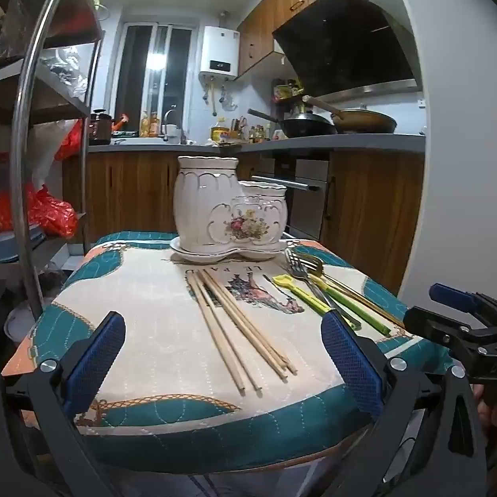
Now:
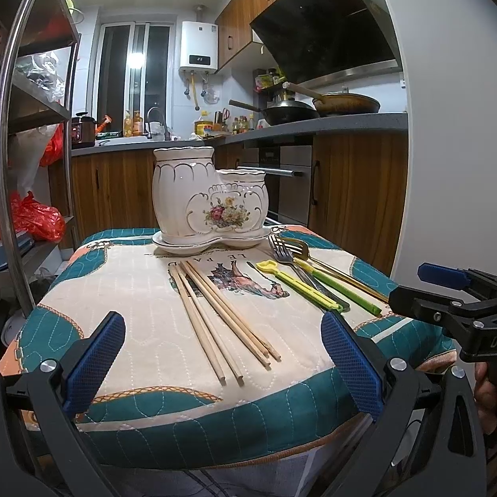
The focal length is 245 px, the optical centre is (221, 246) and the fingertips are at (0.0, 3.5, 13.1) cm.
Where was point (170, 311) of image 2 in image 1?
[190, 319]
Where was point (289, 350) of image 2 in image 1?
[305, 364]
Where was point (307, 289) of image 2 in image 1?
[321, 306]
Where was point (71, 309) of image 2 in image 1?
[87, 310]
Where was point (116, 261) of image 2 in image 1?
[133, 264]
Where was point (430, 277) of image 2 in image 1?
[441, 298]
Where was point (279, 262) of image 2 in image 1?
[294, 278]
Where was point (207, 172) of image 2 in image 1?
[231, 184]
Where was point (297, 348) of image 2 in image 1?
[312, 362]
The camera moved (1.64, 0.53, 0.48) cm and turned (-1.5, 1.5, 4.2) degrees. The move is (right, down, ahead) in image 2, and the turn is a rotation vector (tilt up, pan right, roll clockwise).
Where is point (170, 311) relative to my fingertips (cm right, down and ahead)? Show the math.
In image 1: (190, 319)
Lens distortion: small
Without the rotation = (190, 319) rotated by (1.5, -1.5, -4.2) degrees = (189, 315)
Disparity in x = 189 - 170 = 19 px
Pixels from centre = 189 - 221 = -32 px
Depth = (focal length * move right - pixels from centre * move ahead) / disparity = (245 * 1.64 - (-32) * 0.48) / 19 = (401.8 - (-15.36)) / 19 = 417.16 / 19 = 22.0 cm
Right of the camera: about -4.7 cm
Down from the camera: about 6.0 cm
Offset = (right, down, depth) - fingertips = (-4.7, 6.0, 22.0) - (0.0, 3.5, 13.1) = (-4.7, 2.5, 8.9) cm
Between the fingers? no
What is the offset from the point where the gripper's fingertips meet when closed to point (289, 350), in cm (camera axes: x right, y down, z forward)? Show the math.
In image 1: (305, 364)
Lens distortion: too large to triangulate
Estimated depth: about 16.7 cm
Right of the camera: about 5.1 cm
Down from the camera: about 7.8 cm
Offset = (right, down, depth) - fingertips = (5.1, 7.8, 16.7) - (0.0, 3.5, 13.1) = (5.1, 4.3, 3.6) cm
Between the fingers? no
